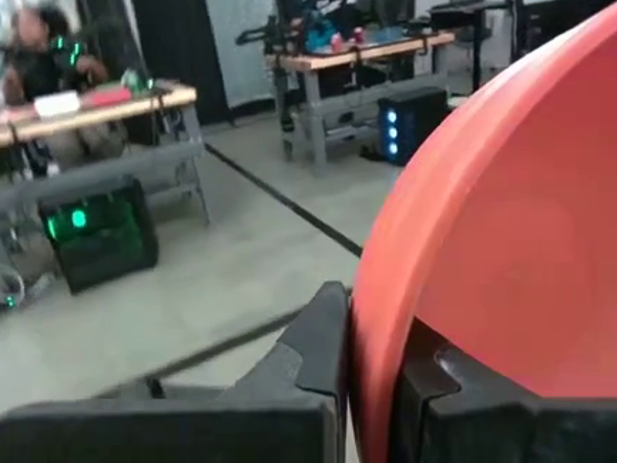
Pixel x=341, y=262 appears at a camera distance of 2.01 m.
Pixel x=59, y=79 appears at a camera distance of 2.56 m.
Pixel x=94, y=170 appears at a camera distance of 2.18 m.
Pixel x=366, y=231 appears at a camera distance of 2.21 m.
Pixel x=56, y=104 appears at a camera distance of 2.27 m.
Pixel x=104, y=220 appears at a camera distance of 2.14 m.
